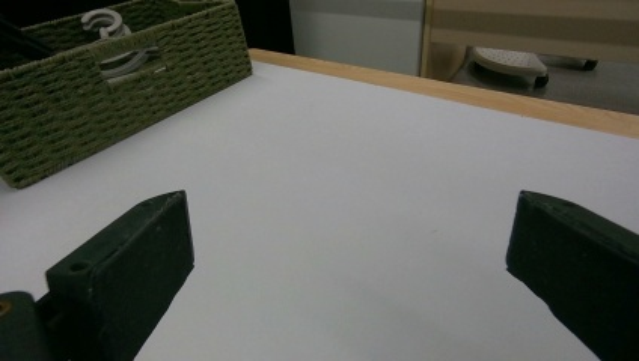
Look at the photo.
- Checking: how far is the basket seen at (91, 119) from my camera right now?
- Approximately 41 centimetres.
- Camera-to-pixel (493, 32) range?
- Approximately 127 centimetres.
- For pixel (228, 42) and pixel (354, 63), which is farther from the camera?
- Pixel (354, 63).
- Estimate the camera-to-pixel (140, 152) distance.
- Approximately 42 centimetres.
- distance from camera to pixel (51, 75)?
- Approximately 37 centimetres.
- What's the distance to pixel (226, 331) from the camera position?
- Approximately 22 centimetres.
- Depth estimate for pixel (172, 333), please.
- Approximately 23 centimetres.
